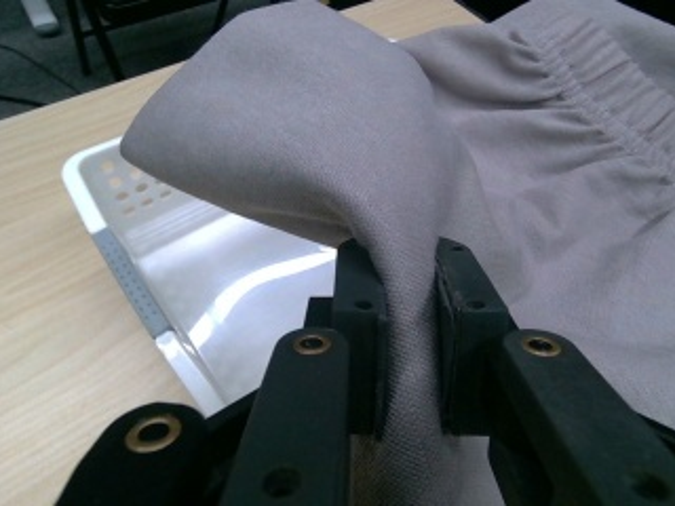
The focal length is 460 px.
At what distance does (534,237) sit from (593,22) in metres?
0.089

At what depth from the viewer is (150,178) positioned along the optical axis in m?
0.344

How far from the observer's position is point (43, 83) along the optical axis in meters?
1.442

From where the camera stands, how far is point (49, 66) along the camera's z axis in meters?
1.485

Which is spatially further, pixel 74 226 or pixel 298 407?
pixel 74 226

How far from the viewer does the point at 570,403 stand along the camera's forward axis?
56 mm

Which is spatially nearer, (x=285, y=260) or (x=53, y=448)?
(x=53, y=448)

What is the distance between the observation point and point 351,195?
0.091 m

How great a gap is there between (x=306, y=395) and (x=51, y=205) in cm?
39.3

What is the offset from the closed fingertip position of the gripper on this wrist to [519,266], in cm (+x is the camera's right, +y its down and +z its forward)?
(4.0, -0.3, 2.4)

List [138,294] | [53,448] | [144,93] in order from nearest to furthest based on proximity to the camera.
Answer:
[138,294], [53,448], [144,93]

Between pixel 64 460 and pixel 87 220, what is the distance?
145mm

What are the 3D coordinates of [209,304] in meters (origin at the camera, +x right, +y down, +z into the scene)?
(-0.093, 0.038, 0.342)

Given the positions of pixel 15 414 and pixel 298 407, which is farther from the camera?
pixel 15 414

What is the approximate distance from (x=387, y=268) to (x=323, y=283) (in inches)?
10.65

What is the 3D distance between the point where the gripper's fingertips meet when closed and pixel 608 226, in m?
0.085

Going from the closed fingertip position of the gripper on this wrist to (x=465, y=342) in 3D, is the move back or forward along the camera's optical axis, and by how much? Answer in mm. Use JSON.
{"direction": "back", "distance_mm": 37}

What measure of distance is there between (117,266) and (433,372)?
0.225 m

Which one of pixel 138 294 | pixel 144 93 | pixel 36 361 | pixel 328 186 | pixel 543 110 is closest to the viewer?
pixel 328 186

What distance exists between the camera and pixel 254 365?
32.0 centimetres

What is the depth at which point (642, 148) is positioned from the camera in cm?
15.8

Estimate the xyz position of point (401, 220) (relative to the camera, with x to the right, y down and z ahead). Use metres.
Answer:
(0.013, -0.007, 0.093)

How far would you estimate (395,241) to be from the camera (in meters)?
0.091

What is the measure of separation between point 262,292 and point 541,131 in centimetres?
23.9

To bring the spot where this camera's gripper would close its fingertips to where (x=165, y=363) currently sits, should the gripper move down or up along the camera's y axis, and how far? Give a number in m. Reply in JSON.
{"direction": "down", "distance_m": 0.068}

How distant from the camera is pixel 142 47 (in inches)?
61.54

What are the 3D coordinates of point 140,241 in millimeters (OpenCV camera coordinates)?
(-152, -9, 363)
